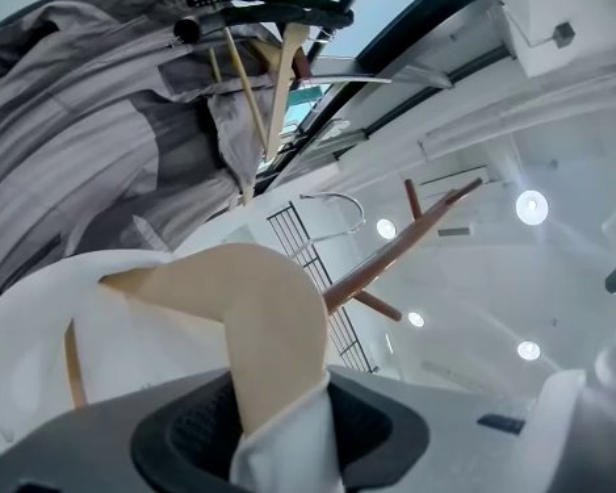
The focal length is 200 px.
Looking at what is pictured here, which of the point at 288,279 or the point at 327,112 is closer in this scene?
the point at 288,279

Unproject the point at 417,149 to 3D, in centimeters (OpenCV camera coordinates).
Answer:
(183.0, -163.3, 305.8)

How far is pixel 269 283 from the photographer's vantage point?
0.364ft

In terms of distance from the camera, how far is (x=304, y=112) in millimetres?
1440

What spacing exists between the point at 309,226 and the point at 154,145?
5.08 meters

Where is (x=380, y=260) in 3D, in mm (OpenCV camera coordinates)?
(110, 20, 297)

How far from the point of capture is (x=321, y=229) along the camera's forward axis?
5457 mm

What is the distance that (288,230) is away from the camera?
505.6 cm

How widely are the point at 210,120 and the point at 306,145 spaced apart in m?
1.91

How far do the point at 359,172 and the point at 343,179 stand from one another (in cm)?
54.9

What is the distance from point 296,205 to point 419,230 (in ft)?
16.25

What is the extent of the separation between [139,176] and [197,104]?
14.6 centimetres

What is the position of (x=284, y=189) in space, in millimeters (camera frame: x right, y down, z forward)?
(-442, -1107, 3808)

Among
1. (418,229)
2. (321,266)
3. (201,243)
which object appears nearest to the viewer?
(418,229)

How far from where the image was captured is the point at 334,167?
4.38 m

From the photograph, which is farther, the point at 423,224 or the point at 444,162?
the point at 444,162

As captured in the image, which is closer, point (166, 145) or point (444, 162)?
point (166, 145)

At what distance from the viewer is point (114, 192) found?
8.82 inches

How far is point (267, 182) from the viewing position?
2948 millimetres

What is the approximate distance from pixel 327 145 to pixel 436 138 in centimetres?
172.4

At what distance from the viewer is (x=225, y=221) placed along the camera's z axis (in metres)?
3.28

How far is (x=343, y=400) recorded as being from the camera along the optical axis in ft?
0.24

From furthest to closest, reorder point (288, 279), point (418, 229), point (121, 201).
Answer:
point (418, 229) > point (121, 201) > point (288, 279)
